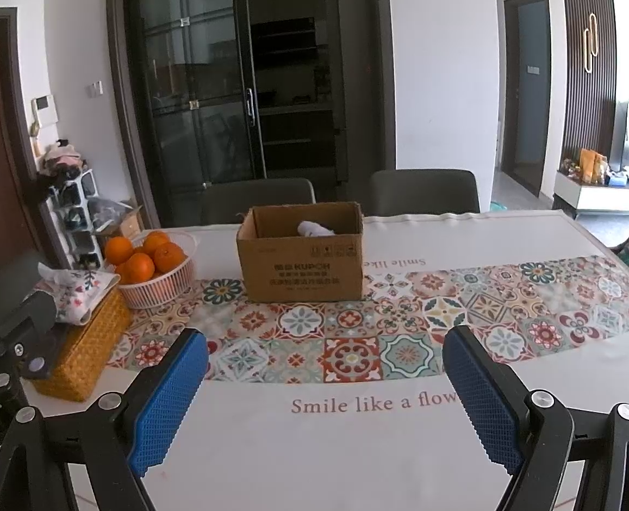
How far off is the spot at pixel (123, 128) from whoever took this picture (cm)?

164.9 cm

Is the spot at pixel (434, 441) more than 23 cm from where the picture was taken? Yes or no?

Yes

From the camera's point of view, is the spot at pixel (48, 348) or the spot at pixel (211, 176) farther away?

The spot at pixel (211, 176)

depth from camera for the spot at pixel (117, 272)
[cm]

66.9 cm

How far off is the spot at pixel (211, 176) from the spot at pixel (123, 128) (cm)?

64.2 cm

Give the depth of the spot at pixel (147, 326) relative to the camera. [cm]

63.2 cm

